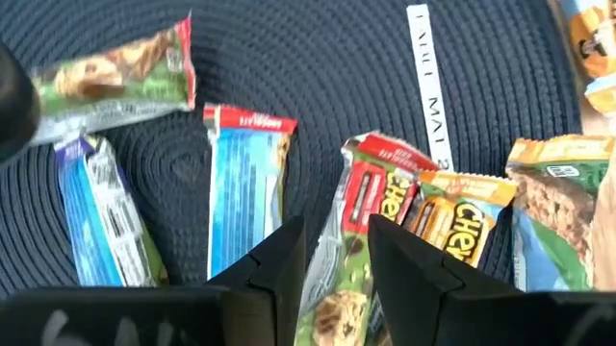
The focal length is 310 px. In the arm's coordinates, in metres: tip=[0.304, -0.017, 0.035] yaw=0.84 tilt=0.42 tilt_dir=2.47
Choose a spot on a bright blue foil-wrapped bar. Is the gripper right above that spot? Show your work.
Bright blue foil-wrapped bar: pixel (248, 134)
Going straight down, the gripper lands at: (335, 224)
Offset right in the picture ≈ -0.037 m
Offset up in the picture ≈ 0.040 m
Picture right, in the arm's axes = (cos(yaw), sin(yaw)) = (cos(0.84), sin(0.84)) = (0.667, 0.745)
Picture up, in the arm's axes = (-sin(yaw), cos(yaw)) = (-0.745, 0.667)
Move = offset right × picture right + offset up × picture up = -0.037 × (0.667, 0.745) + 0.040 × (-0.745, 0.667) = (-0.054, -0.001) m
Target = tip + move = (0.304, -0.017) + (-0.054, -0.001) = (0.250, -0.018) m
Length of the move = √((-0.054)² + (-0.001)²) = 0.054 m
Lined up (within 0.02 m)? 0.054 ≥ 0.02, so no
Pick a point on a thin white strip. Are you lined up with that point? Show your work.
Thin white strip: pixel (418, 13)
Going straight down, the gripper lands at: (335, 224)
Offset right in the picture ≈ 0.043 m
Offset up in the picture ≈ 0.102 m
Picture right, in the arm's axes = (cos(yaw), sin(yaw)) = (cos(0.84), sin(0.84)) = (0.667, 0.745)
Picture up, in the arm's axes = (-sin(yaw), cos(yaw)) = (-0.745, 0.667)
Move = offset right × picture right + offset up × picture up = 0.043 × (0.667, 0.745) + 0.102 × (-0.745, 0.667) = (-0.047, 0.100) m
Target = tip + move = (0.304, -0.017) + (-0.047, 0.100) = (0.257, 0.083) m
Length of the move = √((-0.047)² + 0.100²) = 0.110 m
Lined up (within 0.02 m)? 0.110 ≥ 0.02, so no
